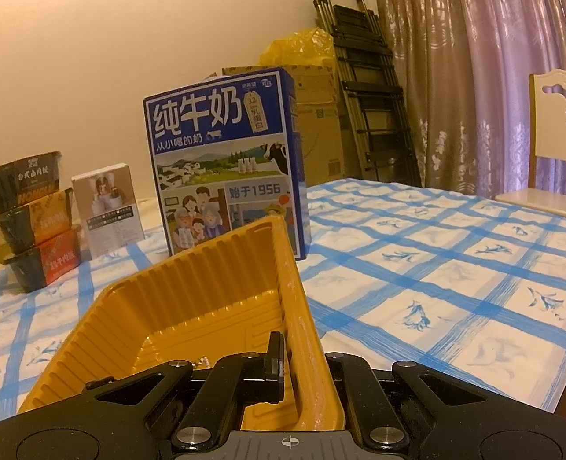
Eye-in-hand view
Check which of the tray at pixel <185, 309> and the blue milk carton at pixel <225, 168> is farther from the camera.
Answer:
the blue milk carton
Check which of the surface at <452, 62> and the surface at <132, 145> is farther from the camera.
Answer:
the surface at <452, 62>
Check which of the surface at <71, 276> and the surface at <354, 92> is farther from the camera.
Answer:
the surface at <354, 92>
